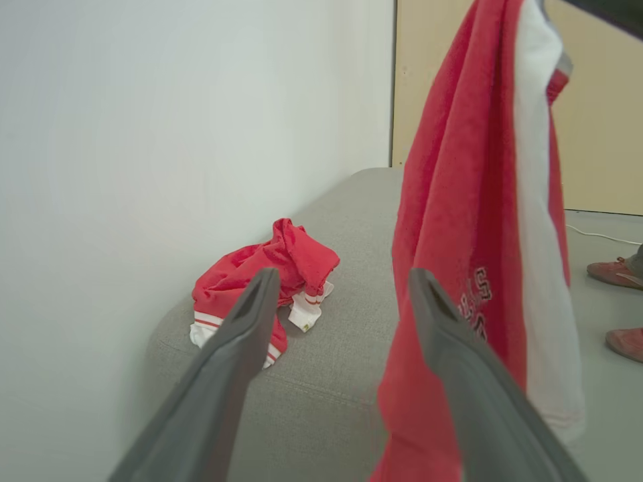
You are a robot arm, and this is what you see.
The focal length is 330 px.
For point column 66, row 175 versus the beige panel at column 610, row 134, the deeper object is the beige panel at column 610, row 134.
The camera sees the seat at column 336, row 335 at a depth of 40.7 centimeters.
The z-distance from the camera to point column 2, row 80 is 34.0 centimeters.
Comparing how far point column 451, row 193 and point column 353, row 356 are from the camera, the farther is point column 353, row 356.
In this photo, of point column 256, row 258 and point column 240, row 73, the more distant one is point column 240, row 73.
The distance between the camera and point column 617, row 196 comes out to 140.5 centimeters.
